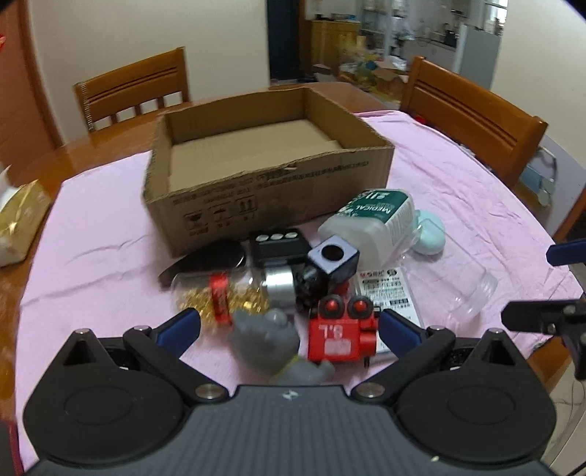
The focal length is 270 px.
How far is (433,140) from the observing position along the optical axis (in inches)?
16.90

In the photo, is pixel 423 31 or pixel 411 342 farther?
pixel 423 31

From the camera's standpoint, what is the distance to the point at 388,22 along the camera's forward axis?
2.74m

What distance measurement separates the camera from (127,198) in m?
0.33

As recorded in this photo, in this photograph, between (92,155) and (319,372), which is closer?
(319,372)

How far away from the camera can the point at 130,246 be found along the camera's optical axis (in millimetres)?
270

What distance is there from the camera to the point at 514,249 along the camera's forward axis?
0.859ft

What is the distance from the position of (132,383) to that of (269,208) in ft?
0.71

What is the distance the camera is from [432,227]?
10.21 inches

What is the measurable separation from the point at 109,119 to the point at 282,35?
3.34m

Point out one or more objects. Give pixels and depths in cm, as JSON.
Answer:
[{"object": "red toy", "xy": [341, 330], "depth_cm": 18.0}, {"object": "grey toy", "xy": [267, 337], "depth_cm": 15.6}, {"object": "open box", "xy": [271, 193], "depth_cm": 24.5}, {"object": "white bottle", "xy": [370, 226], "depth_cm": 21.0}]

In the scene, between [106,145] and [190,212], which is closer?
[190,212]

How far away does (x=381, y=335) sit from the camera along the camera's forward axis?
12.9cm

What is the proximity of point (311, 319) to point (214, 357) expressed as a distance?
0.272ft

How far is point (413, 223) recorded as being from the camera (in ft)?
0.83

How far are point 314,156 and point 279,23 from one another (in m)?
3.93

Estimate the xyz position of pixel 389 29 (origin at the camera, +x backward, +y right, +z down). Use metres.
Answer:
(-2.780, 1.423, -3.119)

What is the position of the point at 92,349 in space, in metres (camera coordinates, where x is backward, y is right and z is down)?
(-0.067, -0.064, 0.033)
